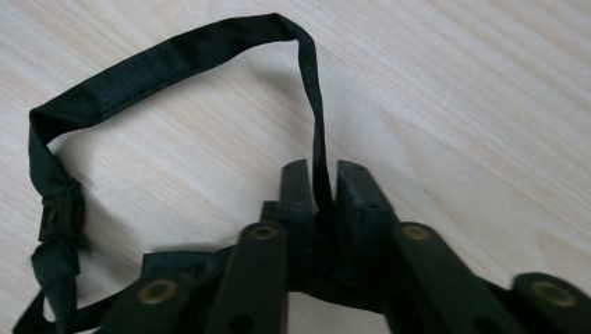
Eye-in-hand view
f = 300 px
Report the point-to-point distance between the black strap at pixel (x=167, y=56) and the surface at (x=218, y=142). 3.8 cm
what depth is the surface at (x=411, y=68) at 12.8 cm
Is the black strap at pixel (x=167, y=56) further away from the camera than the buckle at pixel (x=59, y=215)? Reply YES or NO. YES
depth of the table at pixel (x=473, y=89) 13.0 cm
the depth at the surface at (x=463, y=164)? 13.0 cm
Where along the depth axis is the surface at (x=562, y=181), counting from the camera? 13.2 cm
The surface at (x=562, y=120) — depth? 13.2 cm
